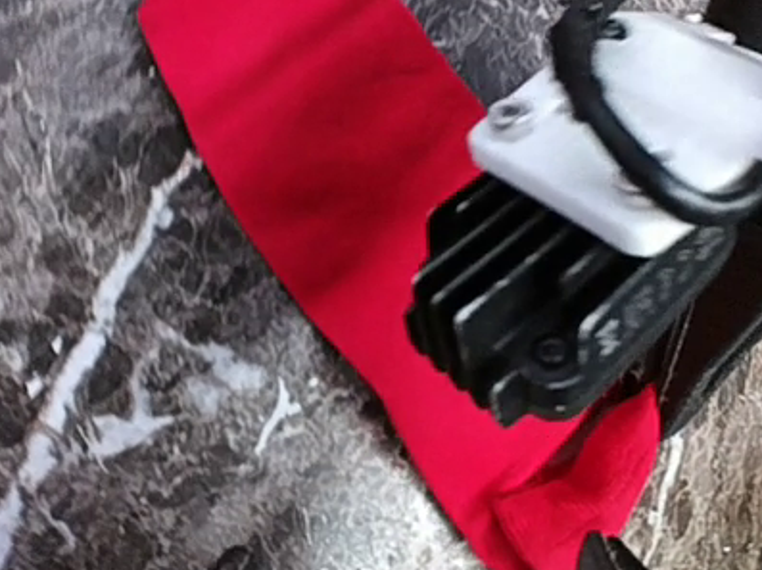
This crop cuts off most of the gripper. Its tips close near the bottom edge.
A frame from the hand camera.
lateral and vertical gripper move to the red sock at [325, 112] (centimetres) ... left by 2.5, up by 4.2
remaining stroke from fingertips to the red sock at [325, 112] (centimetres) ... 10.8
